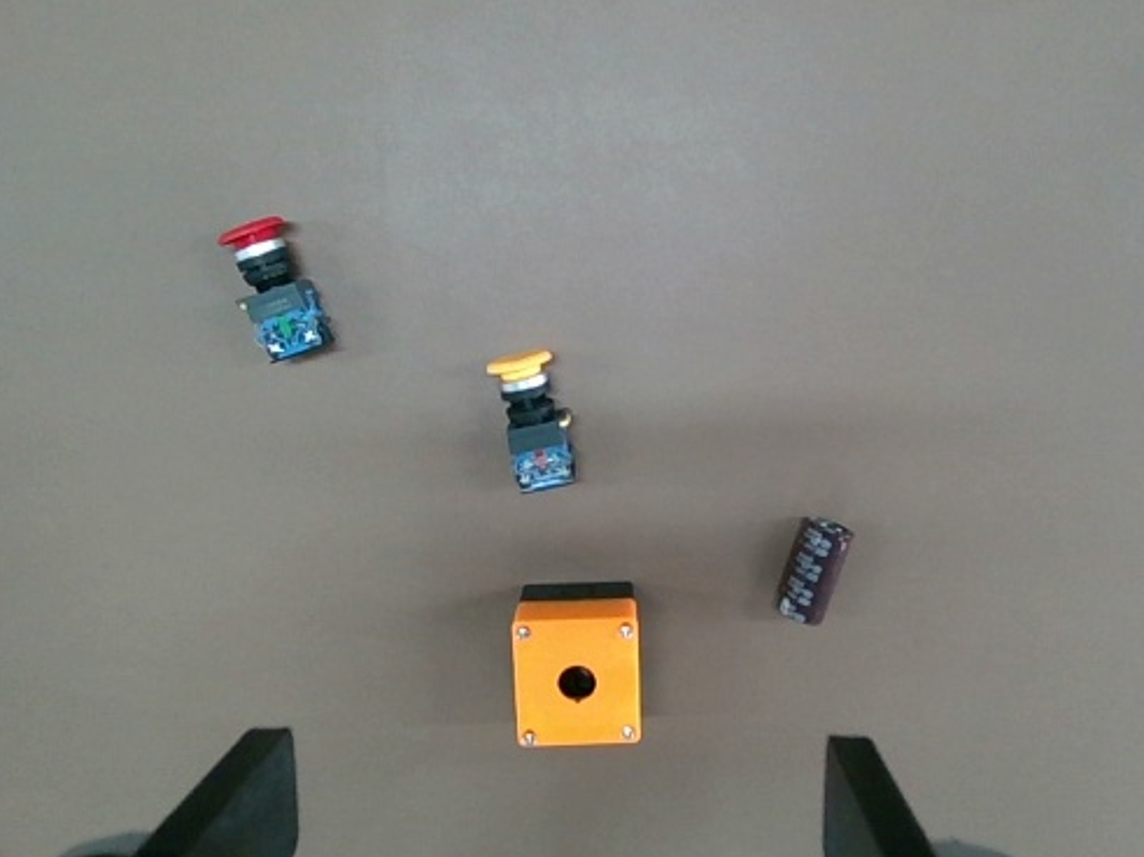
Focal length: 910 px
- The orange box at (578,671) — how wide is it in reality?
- 7.2 centimeters
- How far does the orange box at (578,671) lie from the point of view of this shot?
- 53.1 centimeters
